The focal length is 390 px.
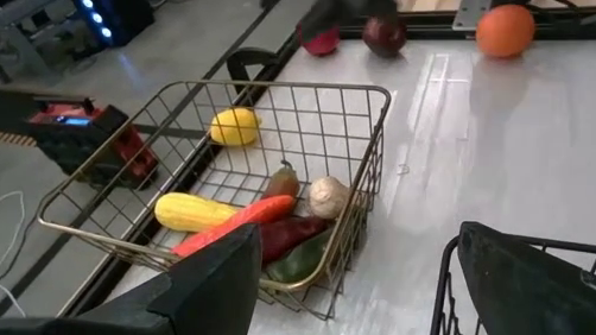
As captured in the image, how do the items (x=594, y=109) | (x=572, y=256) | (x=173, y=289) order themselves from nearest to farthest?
(x=173, y=289) < (x=572, y=256) < (x=594, y=109)

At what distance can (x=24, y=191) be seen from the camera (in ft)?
7.154

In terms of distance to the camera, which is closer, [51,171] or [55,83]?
[51,171]

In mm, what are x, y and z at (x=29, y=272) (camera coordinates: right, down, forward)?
(-1166, 458, 1731)

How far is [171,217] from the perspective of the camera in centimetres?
44.0

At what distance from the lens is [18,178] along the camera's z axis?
7.496 ft

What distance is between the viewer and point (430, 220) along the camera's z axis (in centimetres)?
39.6

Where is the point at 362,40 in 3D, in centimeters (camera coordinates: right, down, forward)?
(12.0, -23.2, 70.2)

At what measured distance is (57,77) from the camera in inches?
126.33

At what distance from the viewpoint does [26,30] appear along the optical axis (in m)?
3.107

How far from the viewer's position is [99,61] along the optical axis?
3272mm

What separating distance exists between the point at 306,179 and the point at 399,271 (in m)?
0.168

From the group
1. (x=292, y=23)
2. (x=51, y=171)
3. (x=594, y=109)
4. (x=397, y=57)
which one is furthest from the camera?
(x=292, y=23)

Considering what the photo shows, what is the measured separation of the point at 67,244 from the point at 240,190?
1.658 m

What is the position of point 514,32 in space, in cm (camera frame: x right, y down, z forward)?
(30.8, -19.2, 52.6)

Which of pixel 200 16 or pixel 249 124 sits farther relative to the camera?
pixel 200 16

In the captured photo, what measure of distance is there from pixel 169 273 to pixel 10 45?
3.877 m

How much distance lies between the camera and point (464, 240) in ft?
0.325

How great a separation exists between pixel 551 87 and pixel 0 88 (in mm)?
4026

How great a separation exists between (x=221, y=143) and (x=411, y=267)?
318 mm

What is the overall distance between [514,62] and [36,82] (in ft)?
12.032

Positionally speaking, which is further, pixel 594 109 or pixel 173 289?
pixel 594 109

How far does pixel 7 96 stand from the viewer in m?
3.174
